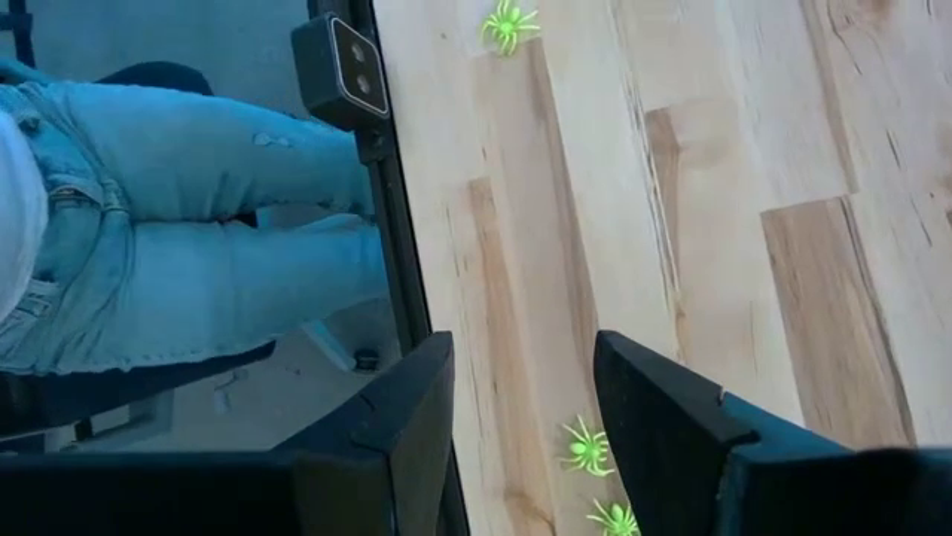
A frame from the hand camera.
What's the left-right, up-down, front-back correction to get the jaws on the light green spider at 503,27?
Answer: 1 millimetre to the left / 87 millimetres up / 208 millimetres forward
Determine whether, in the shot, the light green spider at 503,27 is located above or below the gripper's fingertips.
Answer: above
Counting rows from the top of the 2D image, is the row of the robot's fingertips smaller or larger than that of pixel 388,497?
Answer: smaller
